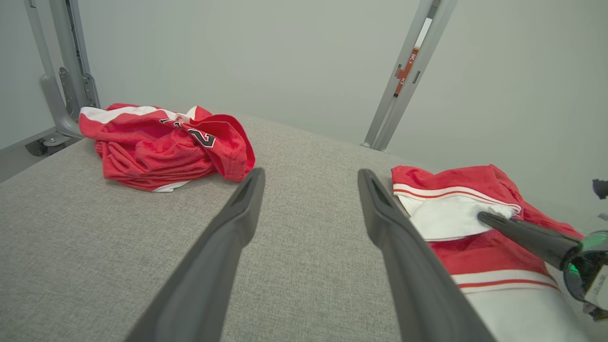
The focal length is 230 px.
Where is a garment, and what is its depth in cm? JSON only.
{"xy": [163, 147], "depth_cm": 25.3}
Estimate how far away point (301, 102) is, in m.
0.748
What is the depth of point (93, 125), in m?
0.289
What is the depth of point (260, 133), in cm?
40.6
